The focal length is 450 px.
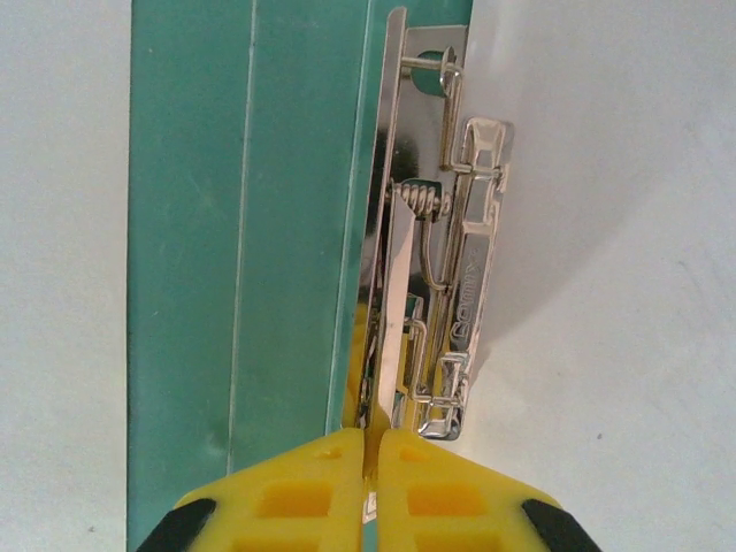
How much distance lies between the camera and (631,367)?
110mm

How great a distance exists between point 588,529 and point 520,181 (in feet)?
0.311

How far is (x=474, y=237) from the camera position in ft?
0.270

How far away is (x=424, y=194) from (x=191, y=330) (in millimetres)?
51

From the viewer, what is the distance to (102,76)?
0.247 feet

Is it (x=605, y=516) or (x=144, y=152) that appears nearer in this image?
(x=144, y=152)

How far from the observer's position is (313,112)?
79 millimetres

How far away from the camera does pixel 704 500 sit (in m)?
0.125

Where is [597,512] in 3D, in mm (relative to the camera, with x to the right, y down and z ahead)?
(60, 61, 118)

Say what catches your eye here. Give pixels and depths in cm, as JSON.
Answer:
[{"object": "metal clip", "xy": [454, 253], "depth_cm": 8.3}]

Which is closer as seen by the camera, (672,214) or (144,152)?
(144,152)

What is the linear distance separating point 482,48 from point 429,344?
5.6 centimetres

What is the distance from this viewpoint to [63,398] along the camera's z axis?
8.5cm

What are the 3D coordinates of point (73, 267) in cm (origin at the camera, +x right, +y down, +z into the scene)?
(-5.3, -0.2, 8.1)

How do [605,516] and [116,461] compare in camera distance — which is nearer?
[116,461]

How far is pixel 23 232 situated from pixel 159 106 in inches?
1.28

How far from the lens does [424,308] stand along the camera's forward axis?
0.086m

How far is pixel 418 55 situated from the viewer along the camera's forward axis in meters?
0.077
